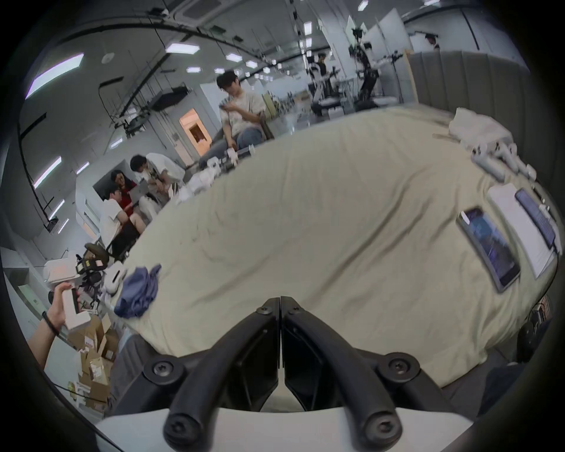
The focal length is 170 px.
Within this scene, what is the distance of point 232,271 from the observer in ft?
1.015

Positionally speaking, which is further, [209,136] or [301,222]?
[209,136]

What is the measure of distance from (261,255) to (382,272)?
0.679 ft

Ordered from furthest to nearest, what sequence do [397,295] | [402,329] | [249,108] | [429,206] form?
1. [249,108]
2. [429,206]
3. [397,295]
4. [402,329]

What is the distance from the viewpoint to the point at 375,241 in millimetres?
231

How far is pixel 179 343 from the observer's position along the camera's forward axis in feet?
0.744

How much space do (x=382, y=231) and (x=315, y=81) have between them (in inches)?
168.73

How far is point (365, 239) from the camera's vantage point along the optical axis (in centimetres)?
24.1

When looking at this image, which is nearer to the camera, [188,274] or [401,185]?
[401,185]

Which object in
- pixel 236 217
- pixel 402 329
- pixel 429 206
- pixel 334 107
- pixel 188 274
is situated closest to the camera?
pixel 402 329

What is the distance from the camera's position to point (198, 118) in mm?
5757

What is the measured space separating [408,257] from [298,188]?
302mm

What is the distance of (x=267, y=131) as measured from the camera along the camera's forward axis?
1.384 meters

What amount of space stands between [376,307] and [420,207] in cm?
19.3

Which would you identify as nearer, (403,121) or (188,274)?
(188,274)

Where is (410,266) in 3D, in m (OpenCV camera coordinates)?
(0.173, 0.054, 0.179)

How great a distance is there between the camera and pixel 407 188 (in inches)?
10.61

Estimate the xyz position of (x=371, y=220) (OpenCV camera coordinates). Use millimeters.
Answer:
(151, -10, 260)

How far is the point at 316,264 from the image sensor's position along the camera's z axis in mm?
248

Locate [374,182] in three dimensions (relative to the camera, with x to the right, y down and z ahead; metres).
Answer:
(0.200, -0.095, 0.320)

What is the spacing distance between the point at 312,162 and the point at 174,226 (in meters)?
0.622

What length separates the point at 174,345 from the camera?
0.227 metres

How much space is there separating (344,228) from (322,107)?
13.198ft
